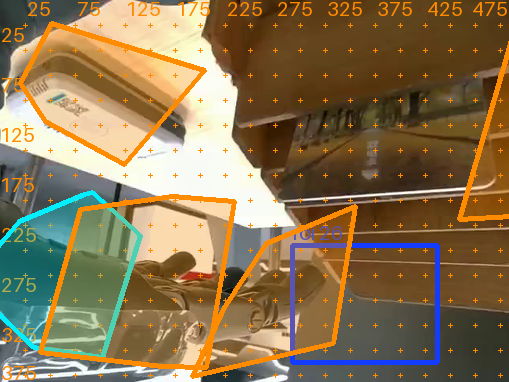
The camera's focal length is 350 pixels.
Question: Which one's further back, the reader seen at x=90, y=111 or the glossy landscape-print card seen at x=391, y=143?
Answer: reader

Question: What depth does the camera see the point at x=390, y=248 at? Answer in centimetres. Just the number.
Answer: 17.4

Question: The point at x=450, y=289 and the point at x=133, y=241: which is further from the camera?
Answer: point at x=133, y=241

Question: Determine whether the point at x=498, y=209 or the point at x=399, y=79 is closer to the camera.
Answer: point at x=399, y=79

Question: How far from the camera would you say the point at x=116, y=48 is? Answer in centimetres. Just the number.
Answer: 20.8

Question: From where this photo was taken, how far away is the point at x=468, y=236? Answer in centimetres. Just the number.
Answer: 15.8

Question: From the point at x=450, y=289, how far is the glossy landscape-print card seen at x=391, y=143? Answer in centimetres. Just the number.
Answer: 12.0

